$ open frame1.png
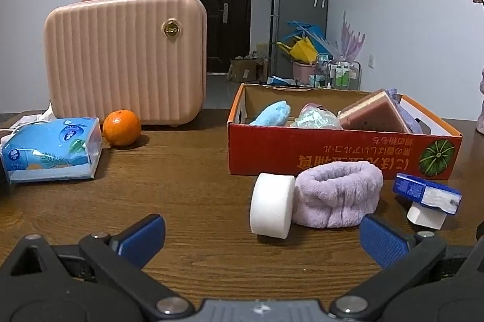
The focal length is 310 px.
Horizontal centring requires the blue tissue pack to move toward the right.
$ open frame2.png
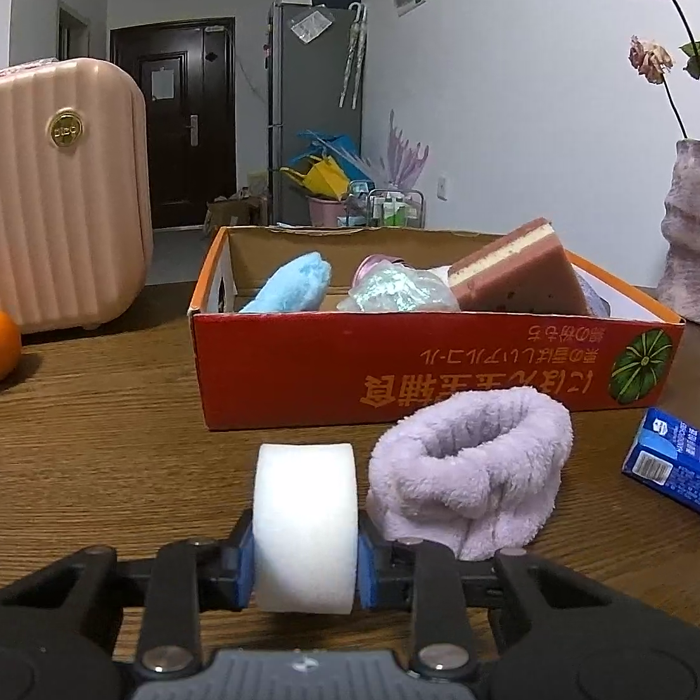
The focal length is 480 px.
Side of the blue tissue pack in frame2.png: right.
